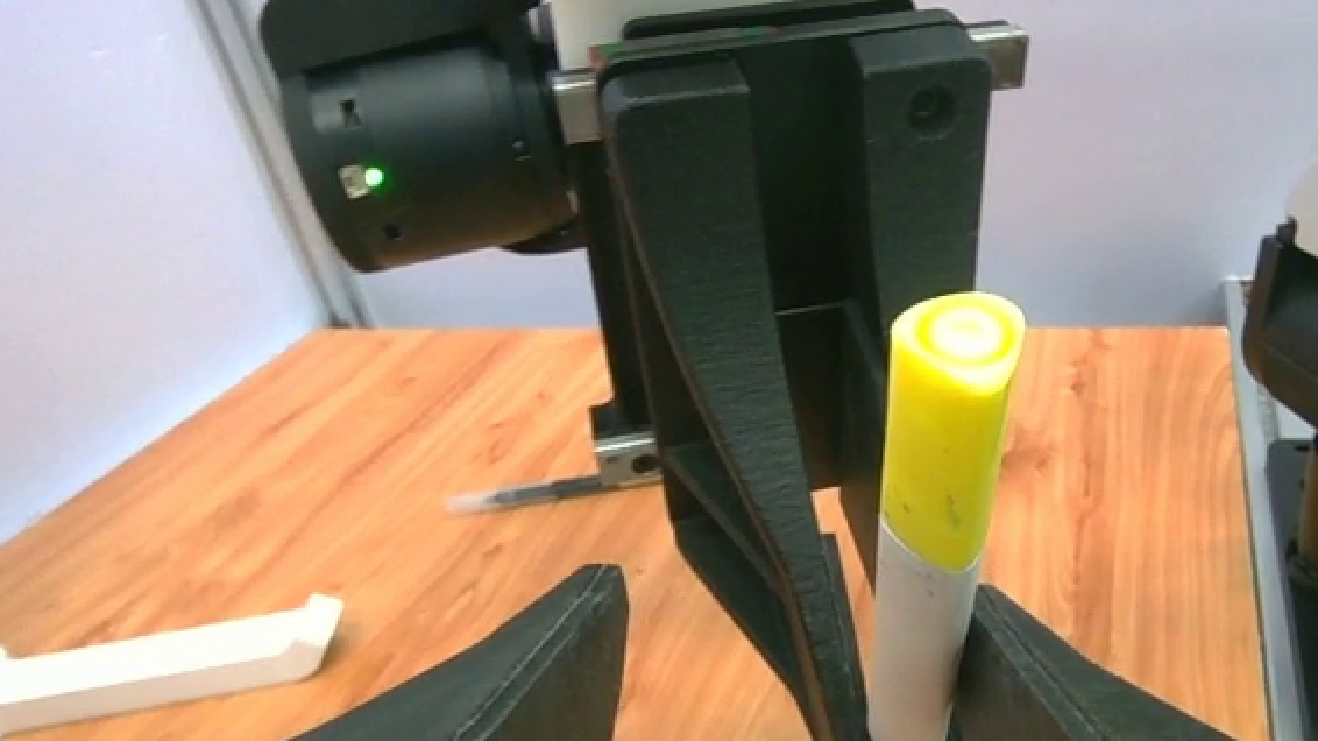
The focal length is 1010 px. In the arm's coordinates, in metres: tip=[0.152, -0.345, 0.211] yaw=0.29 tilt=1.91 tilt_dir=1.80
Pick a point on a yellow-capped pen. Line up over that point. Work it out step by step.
Yellow-capped pen: pixel (958, 334)
Where the gripper would land: (812, 707)
Gap right in the picture ≈ 0.025 m
Gap up in the picture ≈ -0.031 m (measured in the arm's xy plane; from this camera angle, the point appears above the landing spot)
Picture right, in the arm's axes = (cos(yaw), sin(yaw)) = (cos(0.29), sin(0.29)) = (0.958, 0.286)
Picture up, in the arm's axes = (-sin(yaw), cos(yaw)) = (-0.286, 0.958)
Move = gap right · picture right + gap up · picture up = 0.025 · (0.958, 0.286) + (-0.031) · (-0.286, 0.958) = (0.033, -0.023) m
Target = tip + move = (0.152, -0.345) + (0.033, -0.023) = (0.185, -0.368) m
Distance to move = √(0.033² + (-0.023)²) = 0.040 m
Lined up already (within 0.02 m)? 0.040 ≥ 0.02, so no
